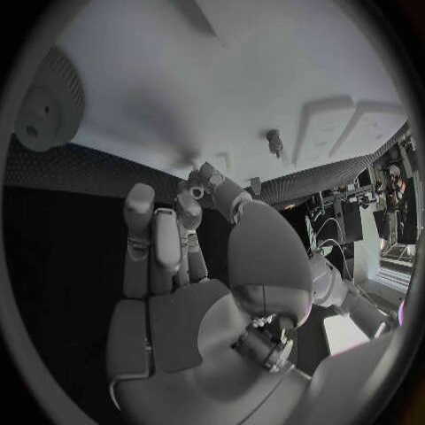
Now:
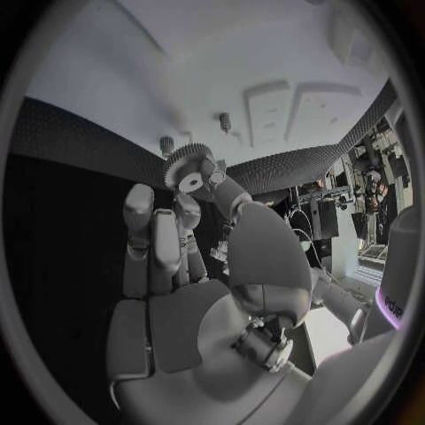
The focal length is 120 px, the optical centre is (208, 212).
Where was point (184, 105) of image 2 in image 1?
[225, 121]
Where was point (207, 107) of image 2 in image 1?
[255, 124]
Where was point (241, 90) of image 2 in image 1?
[300, 104]
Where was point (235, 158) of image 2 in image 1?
[271, 175]
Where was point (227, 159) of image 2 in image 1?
[264, 176]
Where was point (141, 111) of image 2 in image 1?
[162, 131]
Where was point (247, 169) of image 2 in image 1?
[279, 182]
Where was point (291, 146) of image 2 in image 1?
[332, 160]
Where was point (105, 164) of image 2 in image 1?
[122, 189]
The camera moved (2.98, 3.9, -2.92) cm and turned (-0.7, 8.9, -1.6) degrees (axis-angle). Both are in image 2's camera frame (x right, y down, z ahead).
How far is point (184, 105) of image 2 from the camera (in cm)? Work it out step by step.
In image 1: (225, 121)
Lens distortion: too large to triangulate
Depth: about 11.5 cm
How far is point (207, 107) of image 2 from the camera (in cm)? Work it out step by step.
In image 1: (255, 124)
Lens distortion: too large to triangulate
Depth: about 12.2 cm
